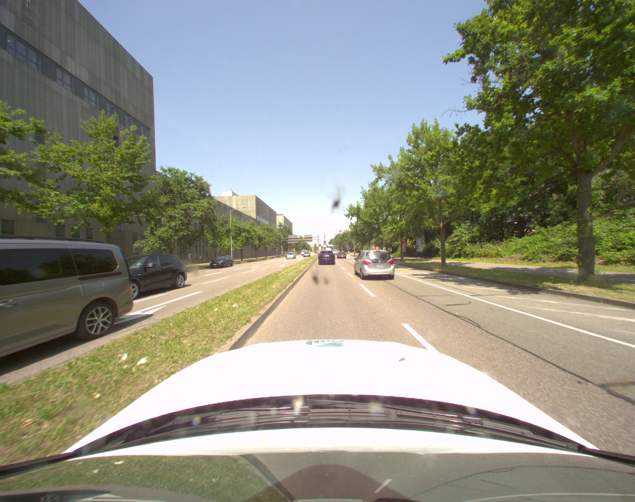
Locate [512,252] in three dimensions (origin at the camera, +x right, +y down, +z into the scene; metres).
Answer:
(15.95, 0.23, 19.89)

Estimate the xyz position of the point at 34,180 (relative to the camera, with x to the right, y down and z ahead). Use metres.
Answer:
(-14.20, -3.38, 11.73)

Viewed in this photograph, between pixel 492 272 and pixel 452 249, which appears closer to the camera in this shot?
pixel 492 272

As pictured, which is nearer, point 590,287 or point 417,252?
point 590,287

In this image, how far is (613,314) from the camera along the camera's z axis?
534 cm

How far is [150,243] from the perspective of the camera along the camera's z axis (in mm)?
25574

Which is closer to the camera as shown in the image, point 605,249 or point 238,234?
point 605,249

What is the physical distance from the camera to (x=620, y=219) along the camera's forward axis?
1476 cm

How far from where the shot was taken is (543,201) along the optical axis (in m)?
21.4

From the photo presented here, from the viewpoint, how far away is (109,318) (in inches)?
178

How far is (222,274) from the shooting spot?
18.6 metres

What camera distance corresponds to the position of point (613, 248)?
1336cm

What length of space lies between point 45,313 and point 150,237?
27263mm

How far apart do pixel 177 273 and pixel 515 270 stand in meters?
18.2

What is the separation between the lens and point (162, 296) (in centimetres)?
905

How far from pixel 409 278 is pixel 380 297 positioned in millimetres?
5466

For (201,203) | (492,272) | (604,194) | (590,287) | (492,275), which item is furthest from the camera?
(201,203)

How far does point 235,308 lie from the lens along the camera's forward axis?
5.52m

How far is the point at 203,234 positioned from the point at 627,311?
114 ft

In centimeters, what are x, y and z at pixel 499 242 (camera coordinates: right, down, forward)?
(1854, -72, 2481)

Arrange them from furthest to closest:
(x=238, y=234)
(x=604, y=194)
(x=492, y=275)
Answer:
(x=238, y=234) > (x=604, y=194) > (x=492, y=275)

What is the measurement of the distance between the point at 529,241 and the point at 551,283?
44.4 ft

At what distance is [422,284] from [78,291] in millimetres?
10730
